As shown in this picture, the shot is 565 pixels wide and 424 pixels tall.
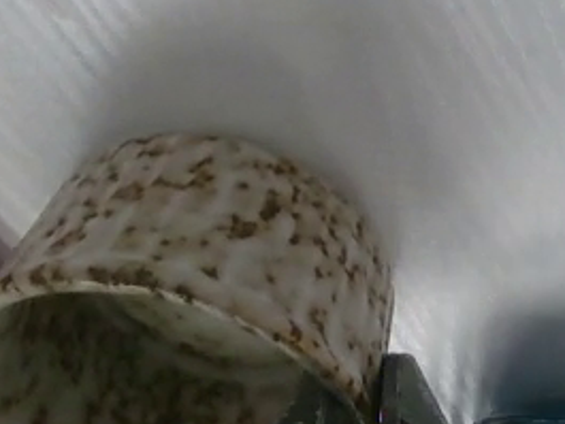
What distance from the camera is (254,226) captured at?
12.5 centimetres

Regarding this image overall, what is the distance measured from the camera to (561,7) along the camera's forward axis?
11.5cm

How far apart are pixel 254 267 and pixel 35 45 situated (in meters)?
0.052

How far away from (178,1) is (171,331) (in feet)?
0.219

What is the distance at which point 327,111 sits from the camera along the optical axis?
0.135m

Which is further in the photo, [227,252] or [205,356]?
[205,356]

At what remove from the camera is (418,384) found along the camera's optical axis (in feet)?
0.406

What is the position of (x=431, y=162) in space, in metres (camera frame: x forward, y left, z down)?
(0.138, -0.025, -0.008)

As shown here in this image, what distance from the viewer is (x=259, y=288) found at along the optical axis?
4.59 inches

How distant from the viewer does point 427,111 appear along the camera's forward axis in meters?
0.132

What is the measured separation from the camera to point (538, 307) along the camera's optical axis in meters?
0.157

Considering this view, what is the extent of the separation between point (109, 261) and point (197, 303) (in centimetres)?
1.3

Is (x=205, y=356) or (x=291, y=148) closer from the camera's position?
(x=291, y=148)

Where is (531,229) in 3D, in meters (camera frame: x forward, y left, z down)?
(0.144, -0.044, 0.003)

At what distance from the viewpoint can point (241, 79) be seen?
134mm

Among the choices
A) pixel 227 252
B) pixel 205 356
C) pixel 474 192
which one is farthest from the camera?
pixel 205 356

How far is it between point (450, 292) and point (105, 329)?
0.217ft

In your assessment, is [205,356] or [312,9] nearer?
[312,9]

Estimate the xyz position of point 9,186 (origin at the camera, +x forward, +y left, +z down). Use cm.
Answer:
(16.0, 4.9, -0.4)

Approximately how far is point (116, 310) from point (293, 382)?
3.6 centimetres

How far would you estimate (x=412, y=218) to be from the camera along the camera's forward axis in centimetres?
14.7

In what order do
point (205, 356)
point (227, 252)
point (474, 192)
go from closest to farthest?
point (227, 252) → point (474, 192) → point (205, 356)
